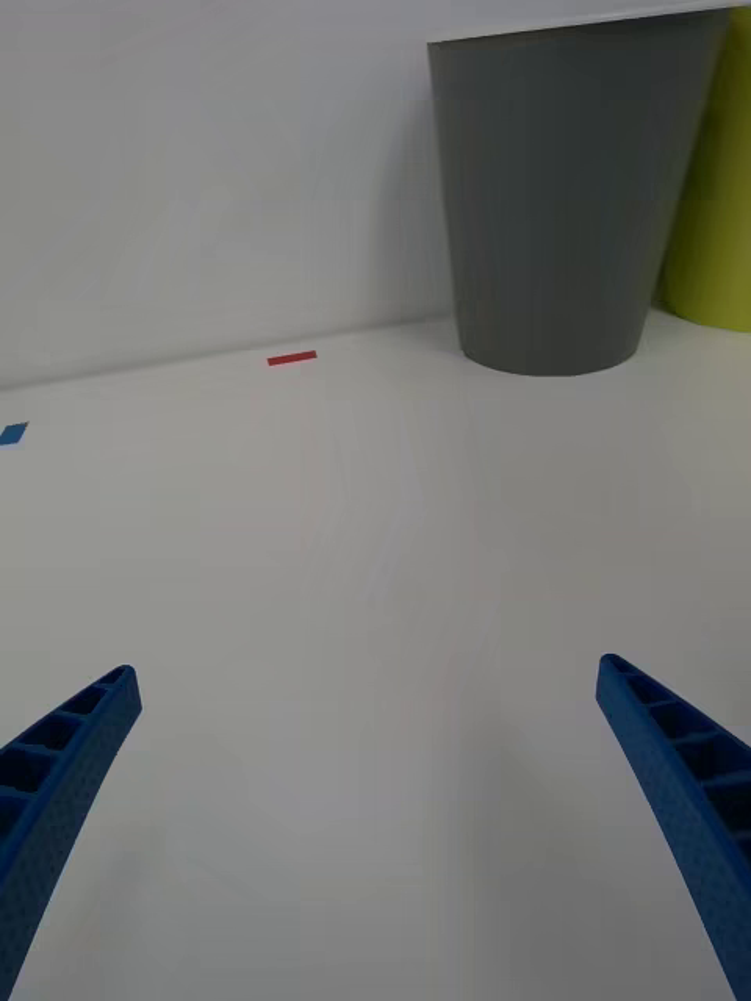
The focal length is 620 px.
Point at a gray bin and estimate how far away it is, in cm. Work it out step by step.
Position in the image: (562, 185)
Edge pixels: (577, 27), (612, 364)
Size in pixels = sqrt((612 - 577)^2 + (364 - 27)^2) = 339 px
Physical size ≈ 22.7 cm
Depth = focal length * physical size / size in pixels = 620 * 22.7 / 339 = 41.5 cm
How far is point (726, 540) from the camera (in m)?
0.314
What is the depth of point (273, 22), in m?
0.464
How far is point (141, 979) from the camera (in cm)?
18.1
